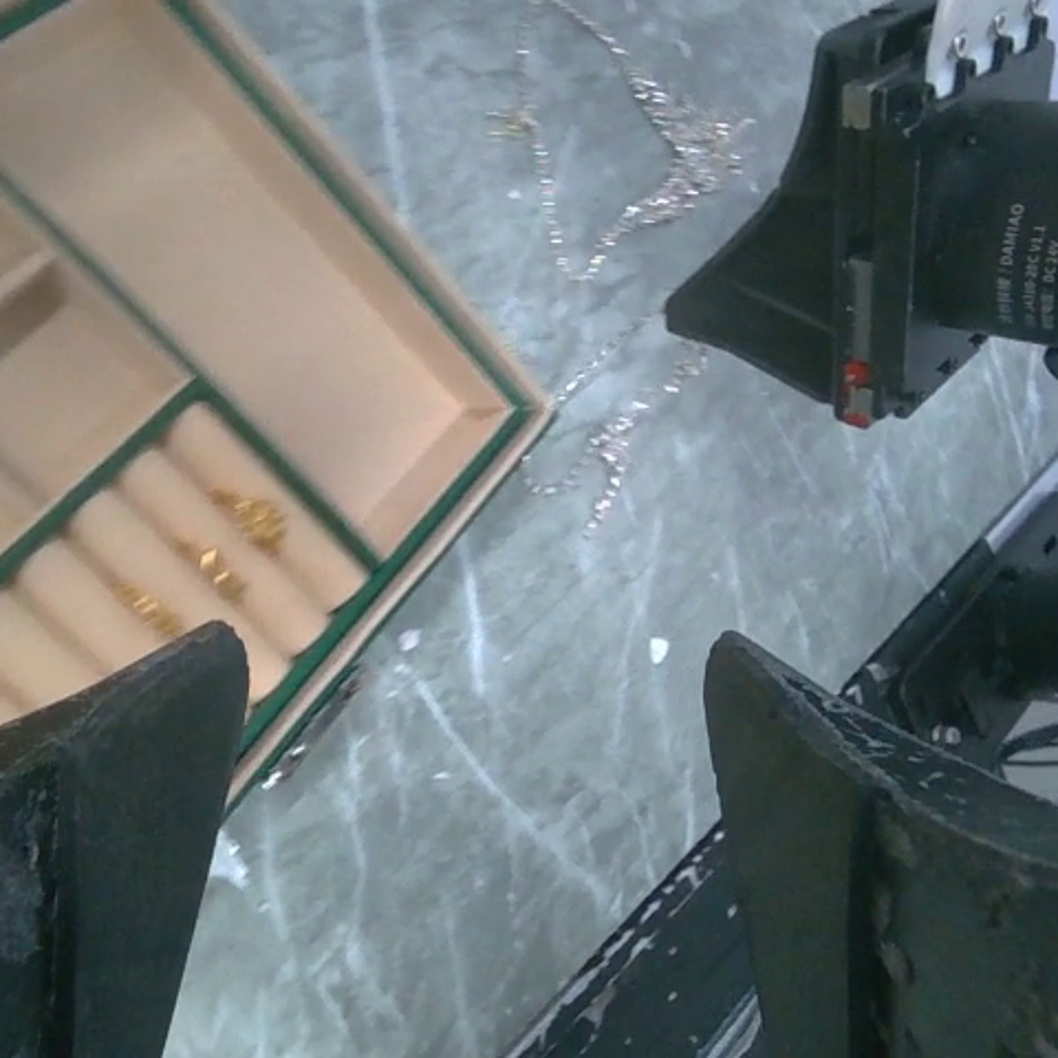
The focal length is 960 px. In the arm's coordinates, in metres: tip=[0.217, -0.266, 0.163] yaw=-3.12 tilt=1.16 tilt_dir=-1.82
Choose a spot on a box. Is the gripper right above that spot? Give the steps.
Box: pixel (49, 391)
Spot straight below the gripper: (265, 669)
Gap right in the picture ≈ -0.054 m
Gap up in the picture ≈ 0.064 m
Picture right, in the arm's axes = (cos(yaw), sin(yaw)) = (cos(-3.12), sin(-3.12)) = (-1.000, -0.022)
Picture up, in the arm's axes = (-sin(yaw), cos(yaw)) = (0.022, -1.000)
Move = gap right * picture right + gap up * picture up = -0.054 * (-1.000, -0.022) + 0.064 * (0.022, -1.000) = (0.055, -0.063) m
New position = tip + move = (0.217, -0.266) + (0.055, -0.063) = (0.272, -0.329) m
Distance to move = sqrt(0.055^2 + (-0.063)^2) = 0.084 m
Lined up (within 0.02 m)? 0.084 >= 0.02, so no
